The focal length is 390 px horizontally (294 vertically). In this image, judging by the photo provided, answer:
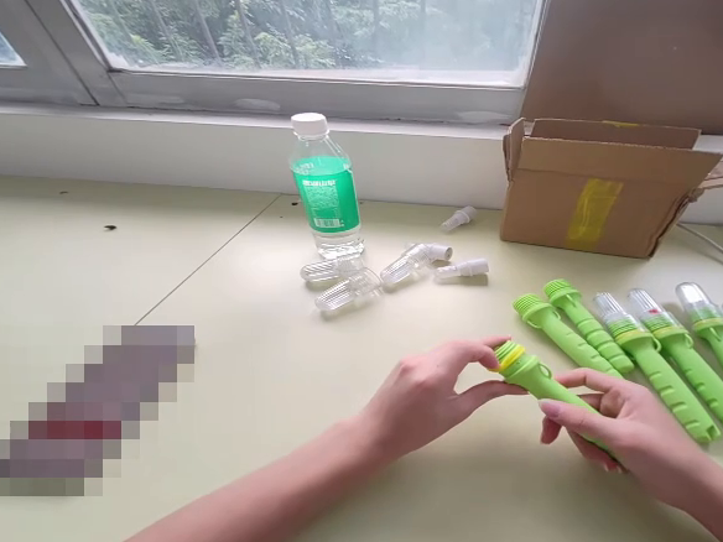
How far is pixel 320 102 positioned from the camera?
0.596 meters

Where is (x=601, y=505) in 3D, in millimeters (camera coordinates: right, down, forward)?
(175, 226, 264)

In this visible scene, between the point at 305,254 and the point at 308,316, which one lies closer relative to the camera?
the point at 308,316

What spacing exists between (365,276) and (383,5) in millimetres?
5046

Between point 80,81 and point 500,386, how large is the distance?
83.0cm

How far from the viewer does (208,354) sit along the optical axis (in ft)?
1.458

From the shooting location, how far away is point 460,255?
1.653ft

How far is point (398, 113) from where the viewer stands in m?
0.576

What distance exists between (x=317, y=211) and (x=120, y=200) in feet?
1.467

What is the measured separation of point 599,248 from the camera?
461 millimetres

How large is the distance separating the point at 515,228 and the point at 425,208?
0.686 ft

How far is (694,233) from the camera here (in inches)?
18.94

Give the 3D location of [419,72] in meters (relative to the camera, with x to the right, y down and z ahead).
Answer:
(0.081, -0.368, 0.520)

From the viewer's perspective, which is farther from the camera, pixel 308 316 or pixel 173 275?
pixel 173 275

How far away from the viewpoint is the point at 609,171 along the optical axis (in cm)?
38.9

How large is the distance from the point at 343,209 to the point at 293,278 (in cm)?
13.2

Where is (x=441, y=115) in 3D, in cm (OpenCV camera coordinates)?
(12.2, -31.4, 56.0)

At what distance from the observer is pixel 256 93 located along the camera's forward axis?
0.612 metres

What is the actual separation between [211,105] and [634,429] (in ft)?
2.483

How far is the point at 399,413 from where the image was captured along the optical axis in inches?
10.38
